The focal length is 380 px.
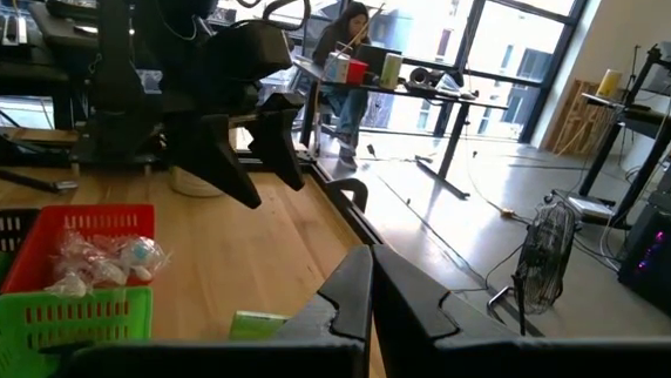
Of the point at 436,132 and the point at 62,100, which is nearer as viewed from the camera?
the point at 62,100

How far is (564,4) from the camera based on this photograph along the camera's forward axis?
4.268m

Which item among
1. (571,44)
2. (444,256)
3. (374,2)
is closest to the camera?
(444,256)

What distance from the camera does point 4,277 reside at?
0.365m

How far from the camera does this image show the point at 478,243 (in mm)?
2510

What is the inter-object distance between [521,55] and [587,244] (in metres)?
2.543

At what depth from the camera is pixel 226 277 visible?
0.457m

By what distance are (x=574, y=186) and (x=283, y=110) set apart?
15.013 feet

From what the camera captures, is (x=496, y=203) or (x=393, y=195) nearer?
(x=393, y=195)

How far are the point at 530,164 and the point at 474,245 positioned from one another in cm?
263.0

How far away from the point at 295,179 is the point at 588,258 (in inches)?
114.64

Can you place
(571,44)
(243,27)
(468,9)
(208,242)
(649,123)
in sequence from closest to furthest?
(243,27), (208,242), (649,123), (468,9), (571,44)

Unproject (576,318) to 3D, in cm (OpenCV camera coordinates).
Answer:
(124.8, 67.1, 192.0)

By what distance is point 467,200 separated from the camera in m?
3.193

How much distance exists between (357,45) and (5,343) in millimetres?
2708

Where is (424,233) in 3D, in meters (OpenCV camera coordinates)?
(0.590, 0.292, 2.507)

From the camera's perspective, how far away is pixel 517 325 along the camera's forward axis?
175.8 centimetres

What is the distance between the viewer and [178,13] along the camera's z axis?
0.312m

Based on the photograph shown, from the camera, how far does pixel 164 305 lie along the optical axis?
398mm

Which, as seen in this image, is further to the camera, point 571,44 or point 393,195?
point 571,44

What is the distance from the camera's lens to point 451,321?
6.3cm

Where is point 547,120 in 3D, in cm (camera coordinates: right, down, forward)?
(267.0, -86.3, 471.8)

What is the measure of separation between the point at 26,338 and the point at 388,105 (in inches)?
150.79
